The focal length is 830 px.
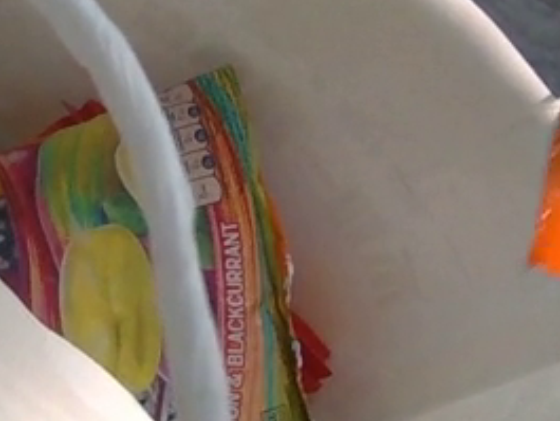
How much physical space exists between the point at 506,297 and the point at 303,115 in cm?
8.4

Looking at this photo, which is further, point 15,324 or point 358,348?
point 358,348

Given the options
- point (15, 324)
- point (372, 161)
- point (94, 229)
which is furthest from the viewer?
point (372, 161)

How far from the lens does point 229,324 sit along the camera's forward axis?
0.818ft

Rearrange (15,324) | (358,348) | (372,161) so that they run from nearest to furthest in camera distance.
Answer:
(15,324)
(372,161)
(358,348)

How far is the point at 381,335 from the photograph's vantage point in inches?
11.49

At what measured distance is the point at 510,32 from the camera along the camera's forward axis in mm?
846

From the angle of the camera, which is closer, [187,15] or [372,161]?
[187,15]

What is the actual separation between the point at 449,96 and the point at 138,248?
0.341ft

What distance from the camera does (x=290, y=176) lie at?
0.946ft

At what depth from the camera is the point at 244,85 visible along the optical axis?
0.883 feet

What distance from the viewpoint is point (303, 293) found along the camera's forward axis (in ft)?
1.006

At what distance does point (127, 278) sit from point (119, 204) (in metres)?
0.023

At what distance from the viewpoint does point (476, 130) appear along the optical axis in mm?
258

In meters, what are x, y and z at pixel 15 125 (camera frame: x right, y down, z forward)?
(-0.099, -0.032, 0.300)

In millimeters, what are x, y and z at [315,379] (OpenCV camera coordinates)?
(12, 61, 304)

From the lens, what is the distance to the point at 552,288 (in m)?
0.253

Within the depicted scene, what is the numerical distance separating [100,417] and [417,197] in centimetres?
16.5

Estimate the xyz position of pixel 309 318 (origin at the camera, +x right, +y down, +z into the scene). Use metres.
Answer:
(0.010, 0.039, 0.308)

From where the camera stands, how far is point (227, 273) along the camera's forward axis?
251 millimetres

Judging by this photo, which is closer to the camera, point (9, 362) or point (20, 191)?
point (9, 362)

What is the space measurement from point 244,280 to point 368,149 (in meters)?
0.061

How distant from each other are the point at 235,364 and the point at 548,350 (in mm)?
91
